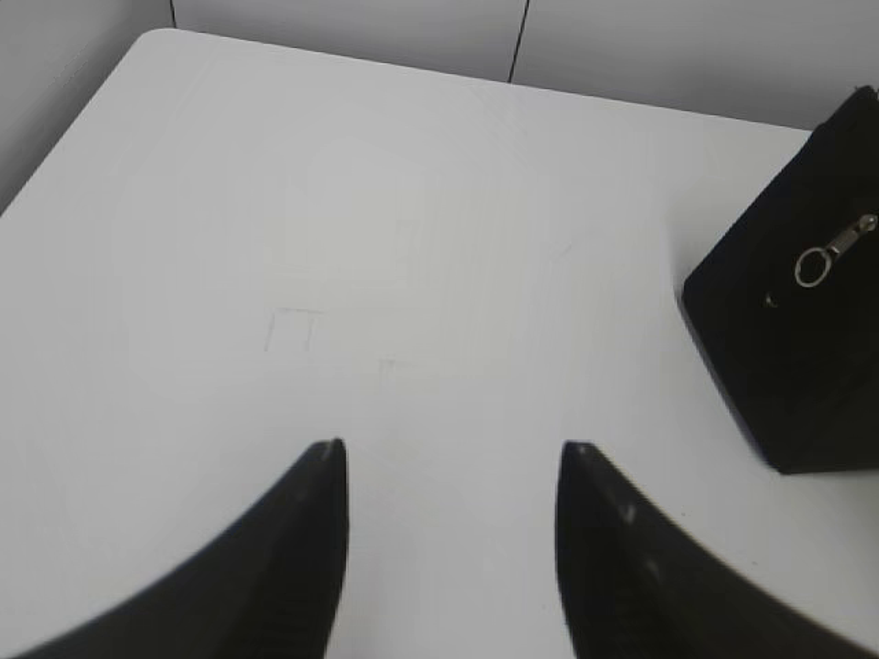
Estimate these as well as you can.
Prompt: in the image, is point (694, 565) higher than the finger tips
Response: no

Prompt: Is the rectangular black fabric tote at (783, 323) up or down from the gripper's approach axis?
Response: down

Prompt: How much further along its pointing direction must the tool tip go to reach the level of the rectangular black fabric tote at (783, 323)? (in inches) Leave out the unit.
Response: 9.7

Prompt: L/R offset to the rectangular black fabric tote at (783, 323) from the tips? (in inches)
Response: right by 7.2

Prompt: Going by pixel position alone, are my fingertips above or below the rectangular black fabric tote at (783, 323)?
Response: below

